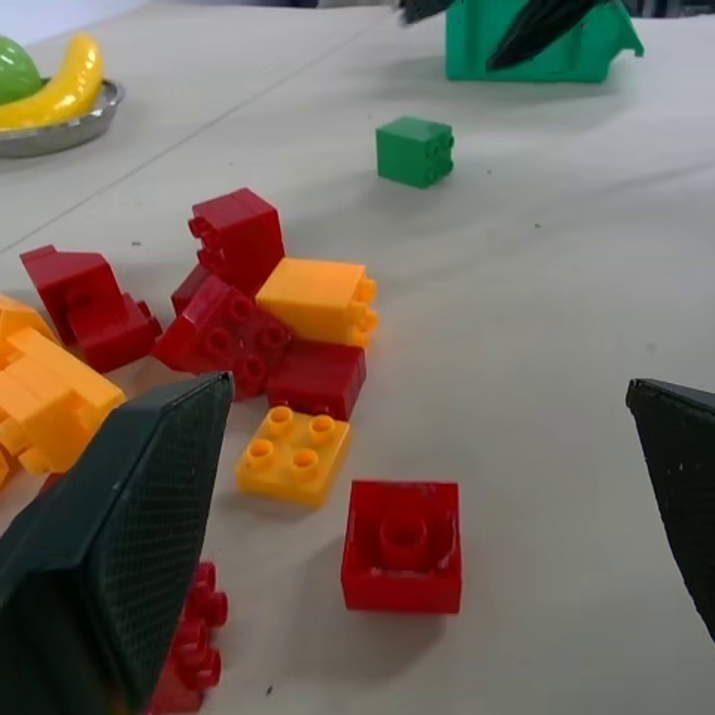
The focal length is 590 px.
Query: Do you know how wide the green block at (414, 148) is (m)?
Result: about 0.045 m
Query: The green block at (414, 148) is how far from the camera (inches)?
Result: about 13.6 in
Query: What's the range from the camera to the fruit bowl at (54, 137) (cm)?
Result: about 43.5 cm
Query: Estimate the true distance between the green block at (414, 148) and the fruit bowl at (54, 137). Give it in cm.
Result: about 28.4 cm
